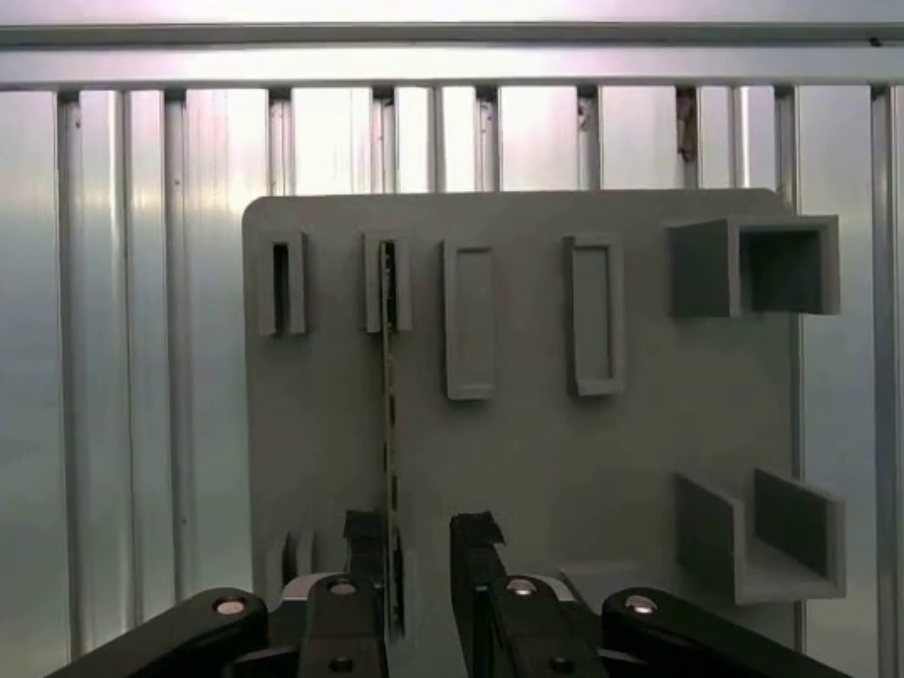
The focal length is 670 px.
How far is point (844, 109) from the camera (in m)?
0.26
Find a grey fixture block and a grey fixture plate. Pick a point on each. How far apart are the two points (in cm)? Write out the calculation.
Grey fixture block: pixel (790, 558), depth ≈ 23.1 cm
Grey fixture plate: pixel (574, 470), depth ≈ 24.9 cm
Difference in the image plane ≈ 7.6 cm
Depth difference = 24.9 − 23.1 = 1.8 cm
Total distance = √(difference in the image plane² + depth difference²) = √(7.6² + 1.8²) = 7.8 cm
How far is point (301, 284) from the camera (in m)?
0.23
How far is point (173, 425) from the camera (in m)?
0.25
